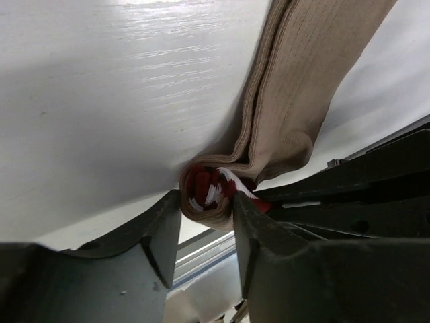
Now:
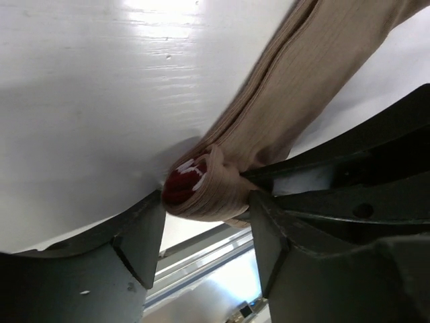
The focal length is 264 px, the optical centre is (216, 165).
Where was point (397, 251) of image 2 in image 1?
on the gripper
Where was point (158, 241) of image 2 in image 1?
on the gripper
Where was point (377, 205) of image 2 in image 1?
moved
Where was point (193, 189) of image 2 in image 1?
moved
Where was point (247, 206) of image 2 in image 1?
on the gripper
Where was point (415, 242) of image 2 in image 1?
on the gripper
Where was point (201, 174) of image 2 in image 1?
moved
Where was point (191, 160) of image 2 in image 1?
moved
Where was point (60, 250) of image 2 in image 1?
on the gripper
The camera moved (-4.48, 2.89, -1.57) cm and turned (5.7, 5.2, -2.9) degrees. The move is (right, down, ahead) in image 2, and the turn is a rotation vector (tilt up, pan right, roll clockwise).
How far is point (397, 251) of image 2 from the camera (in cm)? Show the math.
Same point in image 1: it moves with the camera, so can't triangulate
Depth ~ 3.4 cm
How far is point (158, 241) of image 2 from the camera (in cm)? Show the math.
Same point in image 1: it moves with the camera, so can't triangulate
Depth ~ 13.6 cm
